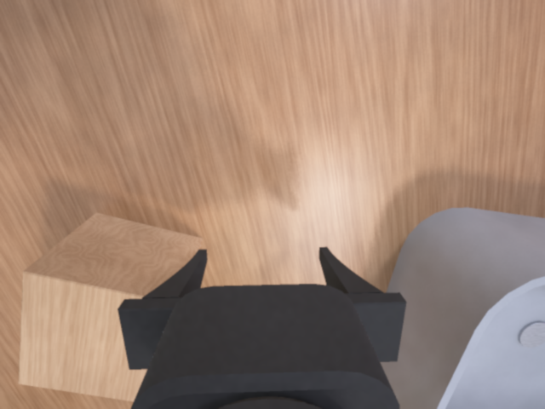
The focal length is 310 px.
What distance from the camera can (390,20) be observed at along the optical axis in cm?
15.0

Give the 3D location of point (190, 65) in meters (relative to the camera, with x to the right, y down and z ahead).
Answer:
(-0.040, -0.068, 0.152)

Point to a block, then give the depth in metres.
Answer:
(88, 302), 0.125 metres

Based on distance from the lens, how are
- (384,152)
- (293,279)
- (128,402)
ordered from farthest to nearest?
(128,402) > (293,279) > (384,152)

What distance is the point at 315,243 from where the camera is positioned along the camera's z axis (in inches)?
7.50

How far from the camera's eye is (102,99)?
0.508 ft

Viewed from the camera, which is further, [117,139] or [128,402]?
[128,402]

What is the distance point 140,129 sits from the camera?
16.1cm

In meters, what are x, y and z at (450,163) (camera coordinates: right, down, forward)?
(0.102, -0.024, 0.177)

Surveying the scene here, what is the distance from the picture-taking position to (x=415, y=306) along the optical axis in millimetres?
173

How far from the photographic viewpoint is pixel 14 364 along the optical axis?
0.690ft

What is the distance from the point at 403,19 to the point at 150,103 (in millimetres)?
131

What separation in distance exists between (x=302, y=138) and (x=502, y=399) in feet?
0.870

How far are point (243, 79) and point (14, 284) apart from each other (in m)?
0.184

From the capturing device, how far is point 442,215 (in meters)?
0.183

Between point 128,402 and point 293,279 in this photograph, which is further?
point 128,402

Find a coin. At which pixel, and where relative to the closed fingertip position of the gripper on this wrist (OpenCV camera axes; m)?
(532, 334), offset (0.190, 0.069, 0.069)

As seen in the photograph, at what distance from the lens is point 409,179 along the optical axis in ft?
0.588

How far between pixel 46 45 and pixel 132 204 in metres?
0.084
